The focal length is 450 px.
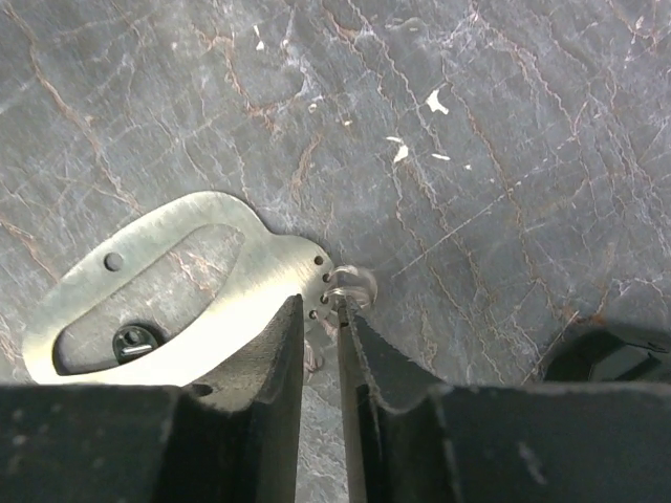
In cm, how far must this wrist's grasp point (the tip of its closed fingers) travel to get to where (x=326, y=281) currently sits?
5.4

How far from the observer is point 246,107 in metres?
0.18

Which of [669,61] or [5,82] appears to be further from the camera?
[669,61]

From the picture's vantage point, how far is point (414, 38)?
18.5 cm

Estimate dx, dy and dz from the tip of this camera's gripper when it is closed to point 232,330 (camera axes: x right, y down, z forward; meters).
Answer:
(-0.042, 0.019, 0.055)

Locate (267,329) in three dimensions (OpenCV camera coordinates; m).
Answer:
(-0.017, 0.019, 0.111)

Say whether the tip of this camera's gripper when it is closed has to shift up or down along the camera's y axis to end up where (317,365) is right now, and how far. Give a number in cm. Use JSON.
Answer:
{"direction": "down", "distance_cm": 3.6}

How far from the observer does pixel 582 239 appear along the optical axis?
0.21 metres

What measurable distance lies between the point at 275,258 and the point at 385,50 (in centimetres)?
9.8

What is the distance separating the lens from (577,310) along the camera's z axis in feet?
0.72

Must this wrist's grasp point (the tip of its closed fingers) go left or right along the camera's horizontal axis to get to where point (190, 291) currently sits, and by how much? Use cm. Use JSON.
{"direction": "left", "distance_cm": 6.0}

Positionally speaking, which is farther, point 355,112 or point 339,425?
point 339,425

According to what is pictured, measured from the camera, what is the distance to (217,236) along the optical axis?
0.641ft

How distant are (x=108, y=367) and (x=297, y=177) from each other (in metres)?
0.12

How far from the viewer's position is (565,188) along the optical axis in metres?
0.21

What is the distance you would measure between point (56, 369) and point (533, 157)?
0.768ft

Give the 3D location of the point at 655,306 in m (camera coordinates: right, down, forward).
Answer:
(0.157, 0.027, 0.224)

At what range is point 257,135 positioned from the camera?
0.615ft

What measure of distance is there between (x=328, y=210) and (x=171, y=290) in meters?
0.08

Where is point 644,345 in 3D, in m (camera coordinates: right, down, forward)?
(0.122, 0.037, 0.181)

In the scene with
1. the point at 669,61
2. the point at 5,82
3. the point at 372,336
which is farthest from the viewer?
the point at 669,61

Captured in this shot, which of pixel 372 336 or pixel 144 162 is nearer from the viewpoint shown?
pixel 372 336

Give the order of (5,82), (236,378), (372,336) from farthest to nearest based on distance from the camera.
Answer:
(5,82)
(372,336)
(236,378)

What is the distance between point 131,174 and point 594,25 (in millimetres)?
203

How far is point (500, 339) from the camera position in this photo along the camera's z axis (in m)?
0.22

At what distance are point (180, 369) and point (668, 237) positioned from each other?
0.24 meters

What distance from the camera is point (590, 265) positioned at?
0.708ft
